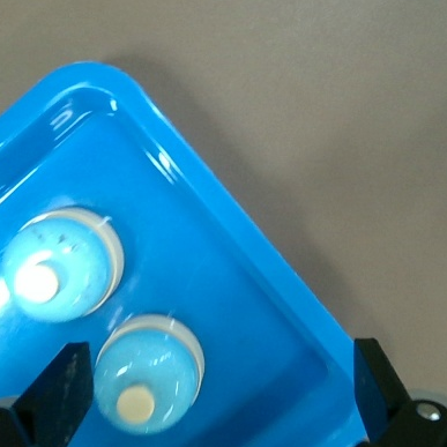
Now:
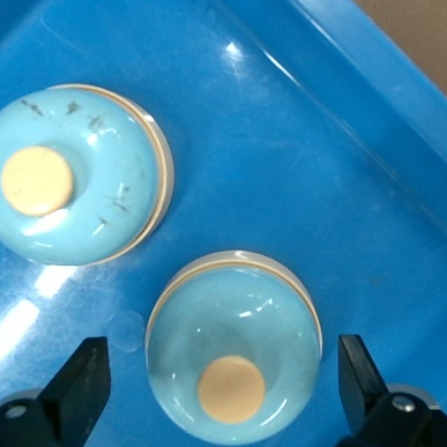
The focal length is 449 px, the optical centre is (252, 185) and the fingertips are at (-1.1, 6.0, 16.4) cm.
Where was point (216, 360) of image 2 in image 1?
[129, 387]
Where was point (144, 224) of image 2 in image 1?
[99, 300]
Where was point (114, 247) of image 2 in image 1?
[81, 313]
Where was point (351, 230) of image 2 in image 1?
[230, 310]
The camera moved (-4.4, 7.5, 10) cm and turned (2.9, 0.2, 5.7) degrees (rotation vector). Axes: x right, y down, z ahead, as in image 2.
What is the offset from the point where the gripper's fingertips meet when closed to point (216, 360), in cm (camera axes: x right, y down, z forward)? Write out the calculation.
Same point in image 1: (129, 387)
Lens distortion: small
Corrected for the turn = (129, 387) rotated by (-2.9, -0.2, -5.7) degrees = (147, 427)
Shift in x = 147 - 216 = -69 px
Pixels from centre = 147 - 252 = -105 px
Depth = (focal length · move right - pixels from centre · move ahead) / shift = (449 · (-4.4) - (-105) · 10) / (-69) = (-1975.6 - (-1050)) / (-69) = -925.6 / (-69) = 13.4 cm
Right of the camera = (x - centre x) · depth / focal length = (216 - 252) · 13.4 / 449 = -1.1 cm
Down from the camera = (y - centre y) · depth / focal length = (360 - 185) · 13.4 / 449 = 5.2 cm
Offset = (right, down, depth) - fingertips = (-1.1, 5.2, 13.4) - (-1.1, 6.0, 16.4) = (0.0, -0.8, -3.0) cm
Between the fingers? maybe
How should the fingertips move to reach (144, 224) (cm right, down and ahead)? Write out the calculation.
Same point in image 1: (99, 300)
Lens distortion: small
Corrected for the turn = (99, 300) rotated by (-2.9, -0.2, -5.7) degrees = (108, 340)
Shift in y = 340 - 224 = 116 px
Pixels from centre = 340 - 185 = 155 px
Depth = (focal length · move down - pixels from centre · move ahead) / shift = (449 · 7.5 - 155 · 10) / 116 = (3367.5 - 1550) / 116 = 1817.5 / 116 = 15.7 cm
Right of the camera = (x - centre x) · depth / focal length = (144 - 252) · 15.7 / 449 = -3.8 cm
Down from the camera = (y - centre y) · depth / focal length = (224 - 185) · 15.7 / 449 = 1.4 cm
Offset = (right, down, depth) - fingertips = (-3.8, 1.4, 15.7) - (-1.1, 6.0, 16.4) = (-2.7, -4.6, -0.7) cm
Between the fingers? no
